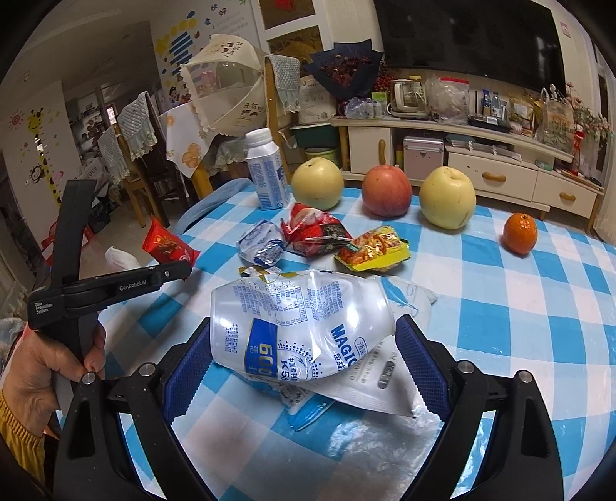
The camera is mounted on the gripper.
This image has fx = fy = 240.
Prompt: What's the distance from my viewpoint to the surface at x=300, y=393? In centimetres, please. Reply in plain English.
Response: Its depth is about 13.4 cm.

Prompt: What's the distance from my viewpoint to the surface at x=356, y=83? In centimetres, please. Reply in plain English.
Response: Its depth is about 104.9 cm.

Prompt: What's the distance from my viewpoint to the surface at x=466, y=134? In centimetres, please. Reply in plain English.
Response: Its depth is about 90.0 cm.

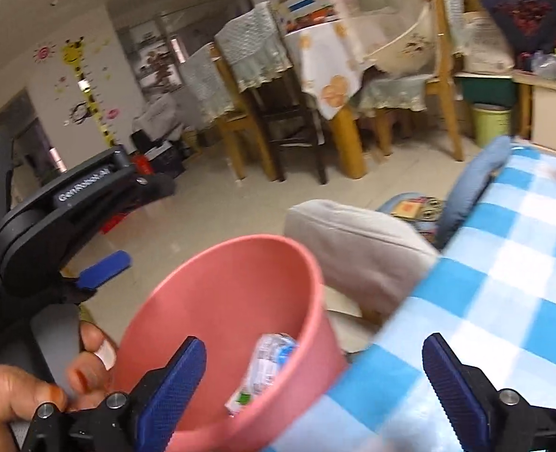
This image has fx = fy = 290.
Prompt: What's the distance from my viewpoint to the surface at x=381, y=305? In centimetres, please. Reply in plain English.
Response: Its depth is about 33.3 cm.

Prompt: What's the distance from my viewpoint to the surface at x=224, y=270? In centimetres, please. Reply in plain English.
Response: Its depth is about 32.4 cm.

Prompt: What's the distance from my viewpoint to the surface at x=454, y=298? In centimetres, please. Reply in plain English.
Response: Its depth is about 20.7 cm.

